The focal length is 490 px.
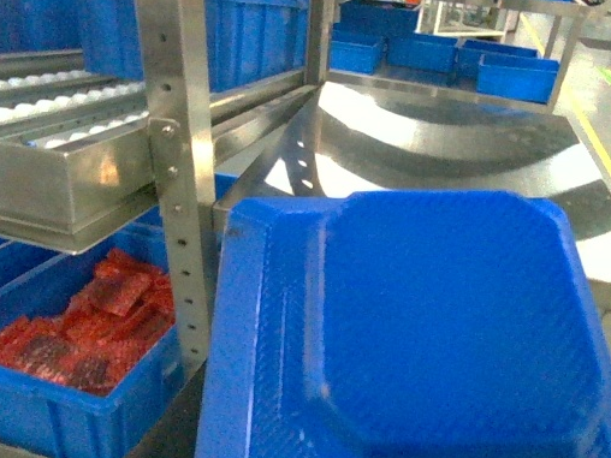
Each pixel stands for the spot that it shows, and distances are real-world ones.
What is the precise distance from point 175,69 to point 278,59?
59.2cm

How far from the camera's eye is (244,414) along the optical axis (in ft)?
0.228

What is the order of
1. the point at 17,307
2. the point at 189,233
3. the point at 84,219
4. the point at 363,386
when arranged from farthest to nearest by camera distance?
1. the point at 17,307
2. the point at 189,233
3. the point at 84,219
4. the point at 363,386

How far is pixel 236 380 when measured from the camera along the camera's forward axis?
0.073 meters

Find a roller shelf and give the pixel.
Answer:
[34, 156]

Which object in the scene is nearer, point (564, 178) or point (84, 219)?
point (84, 219)

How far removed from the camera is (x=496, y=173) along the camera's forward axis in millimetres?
766

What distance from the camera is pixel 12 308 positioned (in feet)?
2.994

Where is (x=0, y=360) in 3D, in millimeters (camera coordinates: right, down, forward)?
(-491, 212, 813)

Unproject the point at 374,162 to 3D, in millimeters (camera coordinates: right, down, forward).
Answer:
(112, -107, 778)

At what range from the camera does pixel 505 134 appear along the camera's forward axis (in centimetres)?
92.5

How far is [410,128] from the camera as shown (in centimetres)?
92.4

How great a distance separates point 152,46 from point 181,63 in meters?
0.033

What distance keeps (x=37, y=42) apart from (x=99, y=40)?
0.648ft

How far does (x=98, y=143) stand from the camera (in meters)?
0.472

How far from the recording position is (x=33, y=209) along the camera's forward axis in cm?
46.6

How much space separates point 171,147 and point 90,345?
1.714 feet

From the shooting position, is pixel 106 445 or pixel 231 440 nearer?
pixel 231 440
